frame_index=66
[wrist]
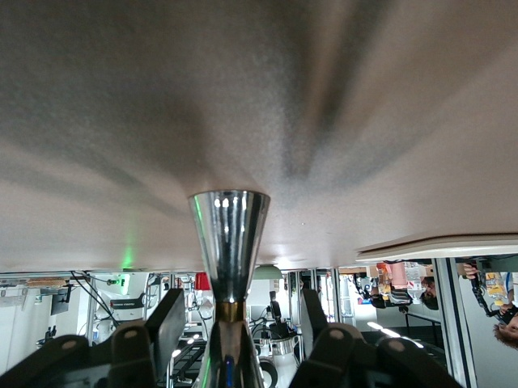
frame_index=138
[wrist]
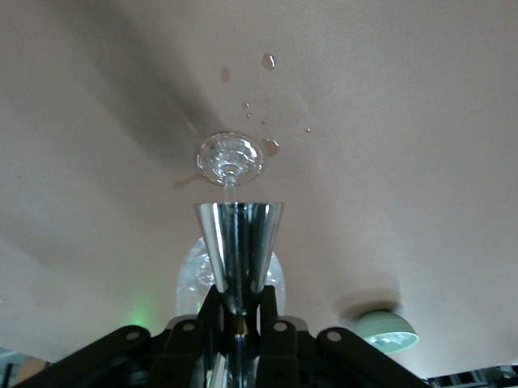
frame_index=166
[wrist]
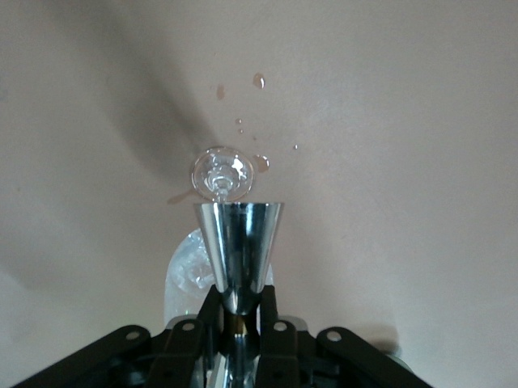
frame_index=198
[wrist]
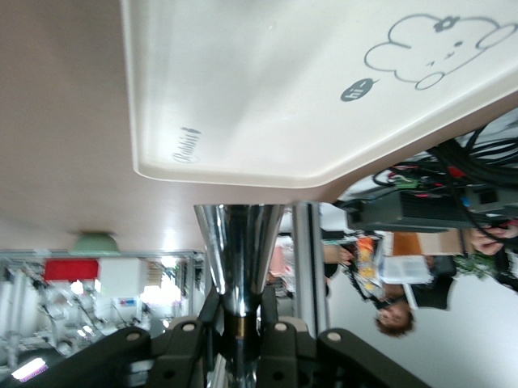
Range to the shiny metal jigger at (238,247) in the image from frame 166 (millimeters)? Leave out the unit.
125
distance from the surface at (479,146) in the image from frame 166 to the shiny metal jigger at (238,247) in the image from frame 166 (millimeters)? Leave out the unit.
343
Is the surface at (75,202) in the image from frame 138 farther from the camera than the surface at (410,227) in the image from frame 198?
nope
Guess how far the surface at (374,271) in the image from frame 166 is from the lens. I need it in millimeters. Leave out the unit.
459
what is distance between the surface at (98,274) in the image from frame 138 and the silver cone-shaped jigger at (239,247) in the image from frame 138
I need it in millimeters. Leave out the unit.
421
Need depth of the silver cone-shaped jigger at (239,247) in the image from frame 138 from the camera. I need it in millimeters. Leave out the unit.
126
